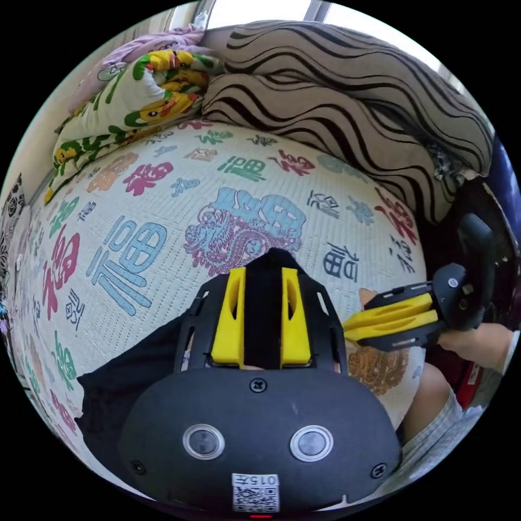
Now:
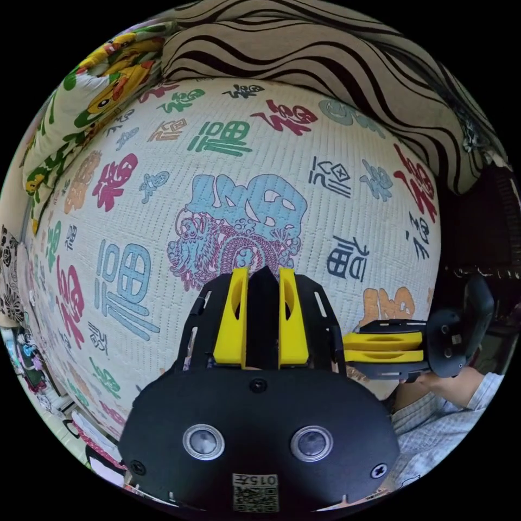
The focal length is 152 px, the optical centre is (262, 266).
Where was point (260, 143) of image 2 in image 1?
[272, 175]
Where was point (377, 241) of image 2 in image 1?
[365, 252]
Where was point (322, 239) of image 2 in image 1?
[318, 243]
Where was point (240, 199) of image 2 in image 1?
[255, 207]
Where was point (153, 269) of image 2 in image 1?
[166, 244]
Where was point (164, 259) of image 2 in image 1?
[180, 237]
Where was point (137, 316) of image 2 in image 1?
[130, 287]
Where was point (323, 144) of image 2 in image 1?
[318, 183]
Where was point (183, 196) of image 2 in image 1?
[209, 197]
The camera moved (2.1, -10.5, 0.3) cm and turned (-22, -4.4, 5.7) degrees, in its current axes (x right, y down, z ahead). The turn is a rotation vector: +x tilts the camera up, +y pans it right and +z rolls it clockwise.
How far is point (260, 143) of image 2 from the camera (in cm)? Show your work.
Same point in image 1: (272, 175)
Lens distortion: too large to triangulate
Estimated depth ≈ 21.3 cm
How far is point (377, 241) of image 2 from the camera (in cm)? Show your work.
Same point in image 1: (365, 252)
Lens distortion: too large to triangulate
Estimated depth ≈ 21.9 cm
